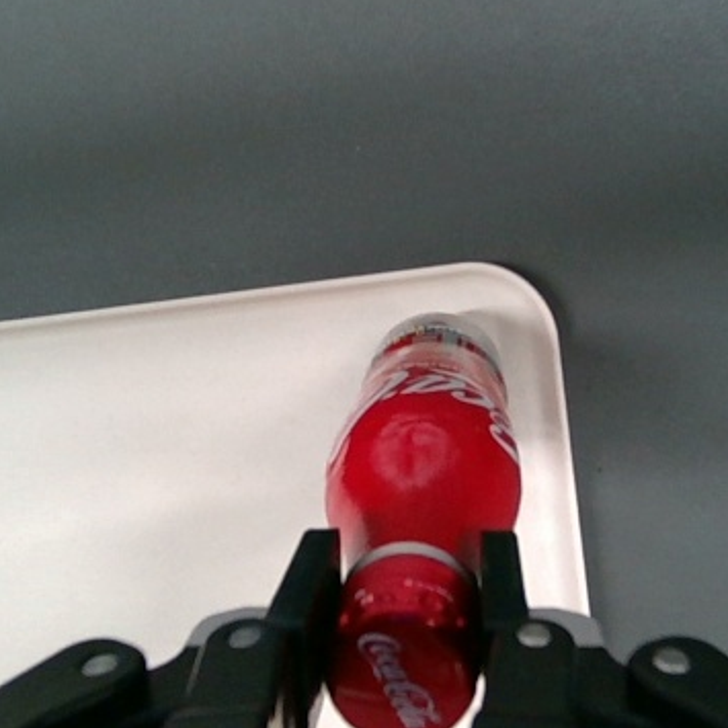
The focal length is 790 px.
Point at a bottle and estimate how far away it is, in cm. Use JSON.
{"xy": [423, 476], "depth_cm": 17.1}
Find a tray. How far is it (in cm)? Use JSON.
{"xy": [17, 489], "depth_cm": 34.2}
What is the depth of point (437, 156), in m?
0.32
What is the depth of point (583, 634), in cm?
12.3
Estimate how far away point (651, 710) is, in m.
0.10
